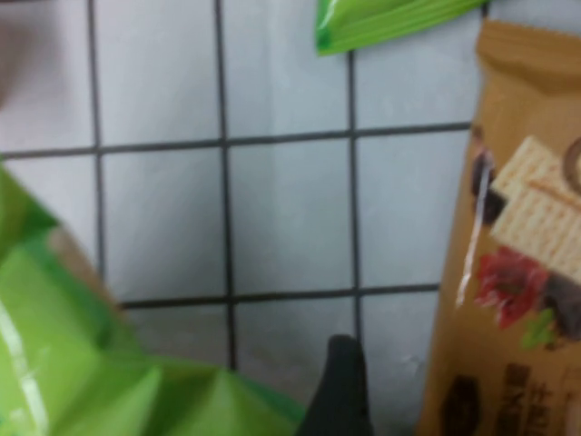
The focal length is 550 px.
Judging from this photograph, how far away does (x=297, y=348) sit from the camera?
181mm

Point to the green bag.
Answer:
[82, 382]

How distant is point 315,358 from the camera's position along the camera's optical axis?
0.593ft

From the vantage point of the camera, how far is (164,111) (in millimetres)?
181

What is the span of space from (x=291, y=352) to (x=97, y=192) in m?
0.083

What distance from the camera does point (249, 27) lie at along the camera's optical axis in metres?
0.178

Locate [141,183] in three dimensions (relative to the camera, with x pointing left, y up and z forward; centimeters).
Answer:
(4.8, 1.6, 18.2)

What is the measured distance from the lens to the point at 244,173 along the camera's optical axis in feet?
0.591

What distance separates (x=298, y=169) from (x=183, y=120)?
0.134ft

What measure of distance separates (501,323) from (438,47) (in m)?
0.087

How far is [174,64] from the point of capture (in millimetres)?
180

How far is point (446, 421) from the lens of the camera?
166 millimetres

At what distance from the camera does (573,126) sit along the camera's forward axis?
0.522ft

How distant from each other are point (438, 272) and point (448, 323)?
0.059ft

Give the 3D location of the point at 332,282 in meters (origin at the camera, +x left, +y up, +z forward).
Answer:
(-0.015, -0.017, 0.180)
